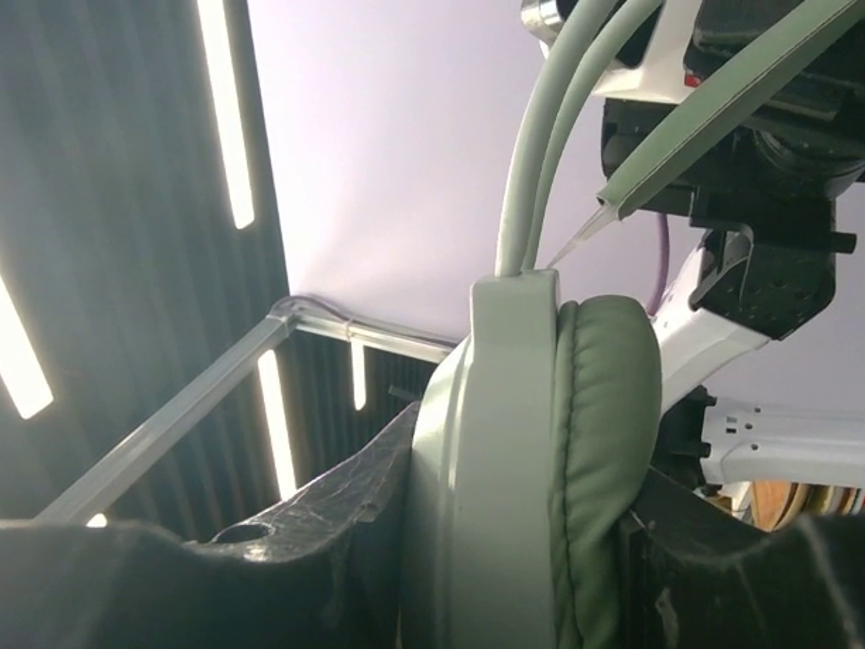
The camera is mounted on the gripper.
**how much to nudge the hand left or right for the ear cushion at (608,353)
Measure in cm. Don't use digits.**
Right: two centimetres

**What's the depth of the ear cushion in this frame, in cm? Don't use digits.**
Ten centimetres

